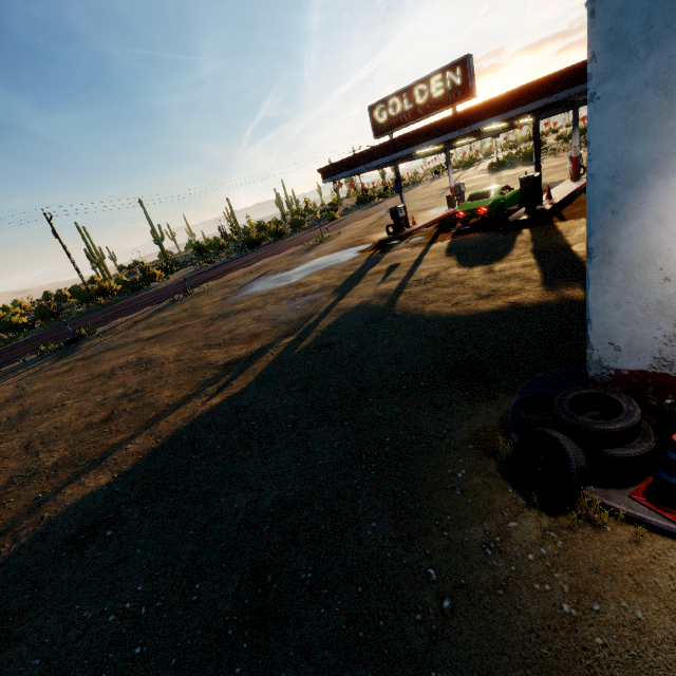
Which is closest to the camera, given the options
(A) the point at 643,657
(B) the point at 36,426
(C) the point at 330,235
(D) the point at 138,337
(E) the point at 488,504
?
(A) the point at 643,657

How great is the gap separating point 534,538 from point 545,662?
91 centimetres

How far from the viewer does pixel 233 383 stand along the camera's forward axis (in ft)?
26.9

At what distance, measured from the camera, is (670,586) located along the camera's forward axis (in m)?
2.52

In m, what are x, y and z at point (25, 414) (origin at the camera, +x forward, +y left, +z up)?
(10.26, 9.47, -2.32)

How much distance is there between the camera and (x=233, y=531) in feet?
14.0

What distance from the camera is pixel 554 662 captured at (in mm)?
2385

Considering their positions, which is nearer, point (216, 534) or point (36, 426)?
point (216, 534)

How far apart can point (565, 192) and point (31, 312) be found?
5685cm

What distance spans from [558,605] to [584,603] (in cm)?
19

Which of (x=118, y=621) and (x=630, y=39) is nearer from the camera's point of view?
(x=630, y=39)

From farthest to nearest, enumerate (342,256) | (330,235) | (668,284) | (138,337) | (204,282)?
(330,235) > (204,282) > (342,256) > (138,337) > (668,284)

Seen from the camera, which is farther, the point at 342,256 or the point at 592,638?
the point at 342,256

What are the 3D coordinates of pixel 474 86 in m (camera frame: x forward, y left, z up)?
(14.31, -5.79, 10.67)

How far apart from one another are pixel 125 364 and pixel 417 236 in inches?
602

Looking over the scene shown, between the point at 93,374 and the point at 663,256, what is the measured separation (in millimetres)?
14798

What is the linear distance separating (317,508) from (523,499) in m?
2.32

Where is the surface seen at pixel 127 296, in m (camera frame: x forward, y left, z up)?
(29.95, 18.67, 3.70)

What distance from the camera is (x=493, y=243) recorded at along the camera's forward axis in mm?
12523

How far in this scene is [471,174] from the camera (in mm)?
48094

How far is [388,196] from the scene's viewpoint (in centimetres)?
5197

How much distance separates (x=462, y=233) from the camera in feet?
52.5

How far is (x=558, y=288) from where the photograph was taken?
756cm
